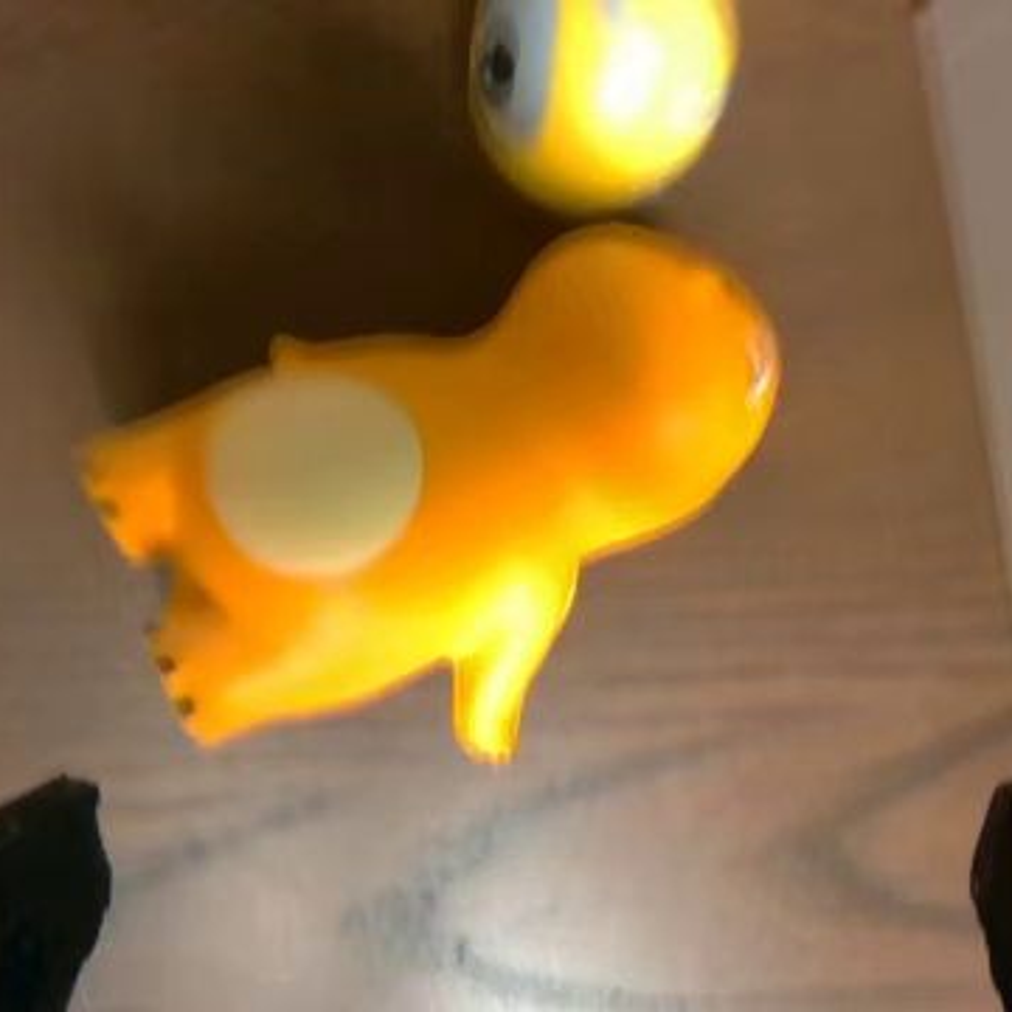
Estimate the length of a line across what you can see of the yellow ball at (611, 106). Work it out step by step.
Real size ≈ 5.2 cm
Opposite edges: (473, 106), (721, 106)
Size in pixels = 721 − 473 = 248 px
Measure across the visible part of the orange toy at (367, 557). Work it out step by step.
Real size ≈ 12.4 cm
Opposite edges: (153, 634), (765, 415)
Size in pixels = √((765 − 153)² + (634 − 415)²) = 650 px
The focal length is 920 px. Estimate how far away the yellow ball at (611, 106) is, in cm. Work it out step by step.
Distance from the camera = focal length × real size ÷ size in pixels = 920 × 5.2 ÷ 248 = 19.3 cm
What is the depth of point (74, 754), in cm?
21.2
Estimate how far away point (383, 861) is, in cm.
22.6
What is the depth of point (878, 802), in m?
0.251
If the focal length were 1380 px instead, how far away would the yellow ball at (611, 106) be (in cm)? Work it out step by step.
Distance from the camera = focal length × real size ÷ size in pixels = 1380 × 5.2 ÷ 248 = 28.9 cm
